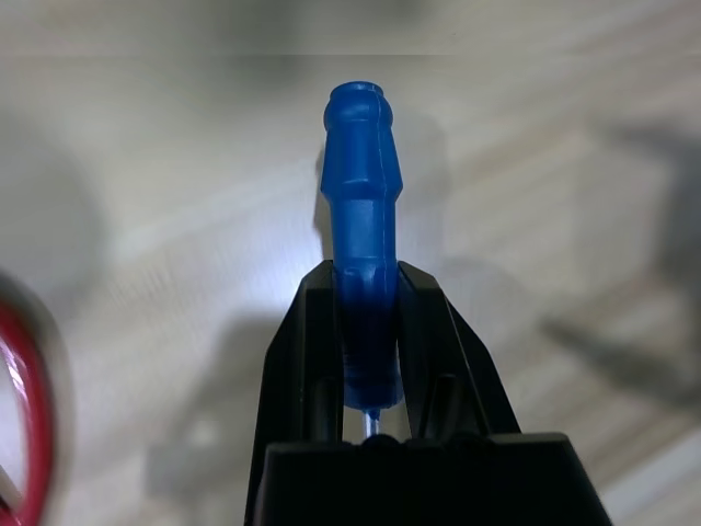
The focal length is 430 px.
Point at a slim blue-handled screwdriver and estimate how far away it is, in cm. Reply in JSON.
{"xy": [362, 207], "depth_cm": 11.4}
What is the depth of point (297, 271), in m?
0.14
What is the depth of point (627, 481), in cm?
14.2
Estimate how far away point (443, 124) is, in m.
0.15
